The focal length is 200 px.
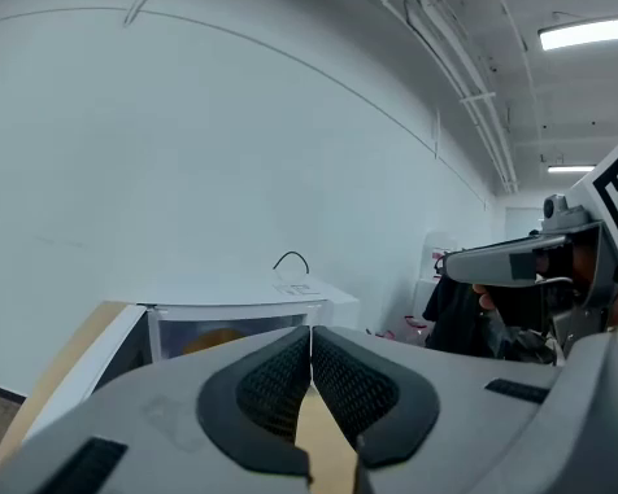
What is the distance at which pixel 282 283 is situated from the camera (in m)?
0.47

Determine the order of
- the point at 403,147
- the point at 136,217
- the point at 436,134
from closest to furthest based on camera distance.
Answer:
the point at 136,217 < the point at 403,147 < the point at 436,134

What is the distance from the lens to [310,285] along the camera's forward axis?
19.18 inches

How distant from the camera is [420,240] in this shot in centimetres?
164.4

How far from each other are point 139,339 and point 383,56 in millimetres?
2172

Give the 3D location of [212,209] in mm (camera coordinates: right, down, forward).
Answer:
(-404, -154, 756)

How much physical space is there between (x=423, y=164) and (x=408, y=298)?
4.098 feet

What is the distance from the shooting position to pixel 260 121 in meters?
0.80

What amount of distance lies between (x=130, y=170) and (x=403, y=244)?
5.723 ft

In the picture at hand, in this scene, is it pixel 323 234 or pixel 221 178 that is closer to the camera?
pixel 221 178

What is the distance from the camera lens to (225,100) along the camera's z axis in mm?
693

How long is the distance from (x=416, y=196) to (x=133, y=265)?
1928mm

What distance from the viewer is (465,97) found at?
1351 mm

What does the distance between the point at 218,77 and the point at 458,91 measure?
7.058 ft

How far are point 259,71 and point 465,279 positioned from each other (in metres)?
1.14

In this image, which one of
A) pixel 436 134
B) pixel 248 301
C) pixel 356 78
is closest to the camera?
pixel 248 301

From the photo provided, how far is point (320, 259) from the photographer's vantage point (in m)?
1.08

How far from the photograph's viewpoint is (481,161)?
102.66 inches

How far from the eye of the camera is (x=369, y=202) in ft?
4.05

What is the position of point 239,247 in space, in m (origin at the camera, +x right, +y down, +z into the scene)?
(-0.309, 0.002, 0.843)

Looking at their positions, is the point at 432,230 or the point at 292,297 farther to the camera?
the point at 432,230

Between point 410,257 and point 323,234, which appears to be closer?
point 323,234

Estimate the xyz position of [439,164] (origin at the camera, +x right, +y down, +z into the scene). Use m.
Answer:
(1.394, -0.860, 1.755)
